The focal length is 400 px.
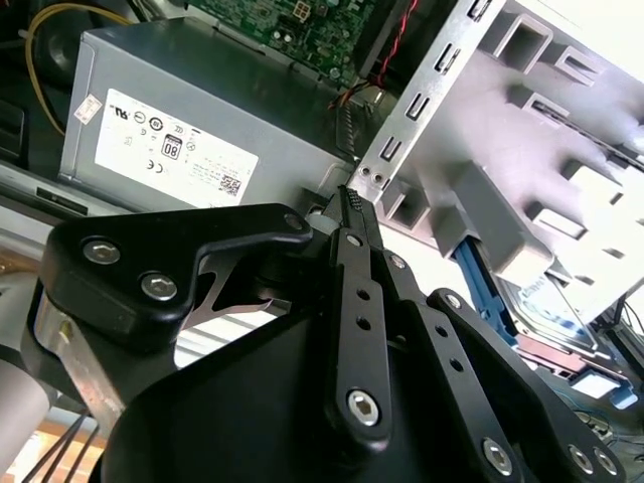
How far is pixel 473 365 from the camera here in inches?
4.10

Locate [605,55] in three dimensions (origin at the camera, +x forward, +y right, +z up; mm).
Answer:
(307, 222, 142)

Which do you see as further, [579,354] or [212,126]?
[579,354]

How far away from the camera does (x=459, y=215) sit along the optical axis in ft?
1.21

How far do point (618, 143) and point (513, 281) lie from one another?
0.638 ft

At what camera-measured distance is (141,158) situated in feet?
0.68

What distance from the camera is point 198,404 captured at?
0.202ft

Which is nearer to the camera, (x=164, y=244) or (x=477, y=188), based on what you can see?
(x=164, y=244)

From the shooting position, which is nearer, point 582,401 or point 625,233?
point 625,233

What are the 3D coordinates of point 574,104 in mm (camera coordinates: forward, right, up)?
(326, 209, 111)

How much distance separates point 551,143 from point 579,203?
0.231 feet

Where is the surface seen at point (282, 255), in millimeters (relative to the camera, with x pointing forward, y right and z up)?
(112, -11, -5)

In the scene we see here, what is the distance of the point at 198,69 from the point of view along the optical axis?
208 millimetres

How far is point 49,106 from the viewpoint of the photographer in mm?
271

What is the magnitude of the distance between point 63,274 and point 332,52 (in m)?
0.28

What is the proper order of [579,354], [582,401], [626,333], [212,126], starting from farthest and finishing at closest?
[582,401], [626,333], [579,354], [212,126]

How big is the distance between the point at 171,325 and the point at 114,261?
1.7 cm

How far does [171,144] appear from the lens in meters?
0.20

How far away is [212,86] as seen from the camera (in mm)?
199

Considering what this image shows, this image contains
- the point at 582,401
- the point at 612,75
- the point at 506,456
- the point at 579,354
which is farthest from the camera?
the point at 582,401

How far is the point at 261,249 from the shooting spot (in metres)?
0.11

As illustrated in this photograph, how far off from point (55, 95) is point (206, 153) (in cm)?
21.2
